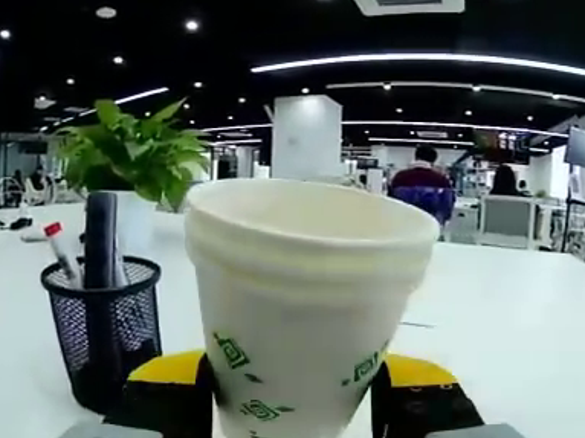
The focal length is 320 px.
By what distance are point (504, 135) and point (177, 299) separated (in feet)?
10.928

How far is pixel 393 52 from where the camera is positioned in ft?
11.541

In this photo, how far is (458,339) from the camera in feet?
1.020

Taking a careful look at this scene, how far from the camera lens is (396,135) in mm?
5133

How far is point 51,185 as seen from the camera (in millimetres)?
4960

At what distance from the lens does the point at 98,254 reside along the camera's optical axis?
0.672 feet

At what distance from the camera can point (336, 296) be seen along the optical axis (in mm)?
64

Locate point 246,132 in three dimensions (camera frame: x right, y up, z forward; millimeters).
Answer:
(-772, 1478, 5318)

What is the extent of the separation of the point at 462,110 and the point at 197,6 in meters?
4.677

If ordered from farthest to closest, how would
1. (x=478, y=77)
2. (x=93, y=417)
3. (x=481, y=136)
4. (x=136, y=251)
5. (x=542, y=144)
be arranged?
(x=542, y=144)
(x=478, y=77)
(x=481, y=136)
(x=136, y=251)
(x=93, y=417)

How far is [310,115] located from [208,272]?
5.189 m

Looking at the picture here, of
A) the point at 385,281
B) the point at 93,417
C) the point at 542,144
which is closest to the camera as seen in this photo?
the point at 385,281

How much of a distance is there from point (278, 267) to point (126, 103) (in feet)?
20.473

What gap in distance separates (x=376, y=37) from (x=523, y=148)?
2.100 meters

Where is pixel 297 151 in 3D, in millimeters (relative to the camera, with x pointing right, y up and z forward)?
(77, 1058, 5025)

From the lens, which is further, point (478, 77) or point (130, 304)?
point (478, 77)

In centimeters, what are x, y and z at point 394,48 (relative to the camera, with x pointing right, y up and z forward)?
(130.4, 214.2, 351.6)

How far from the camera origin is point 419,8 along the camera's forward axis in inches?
85.22

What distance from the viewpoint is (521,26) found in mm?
2362

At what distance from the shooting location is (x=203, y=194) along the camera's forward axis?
8.8cm

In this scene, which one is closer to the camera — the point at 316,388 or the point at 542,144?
the point at 316,388

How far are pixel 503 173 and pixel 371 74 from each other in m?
3.049

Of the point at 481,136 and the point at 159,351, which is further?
the point at 481,136
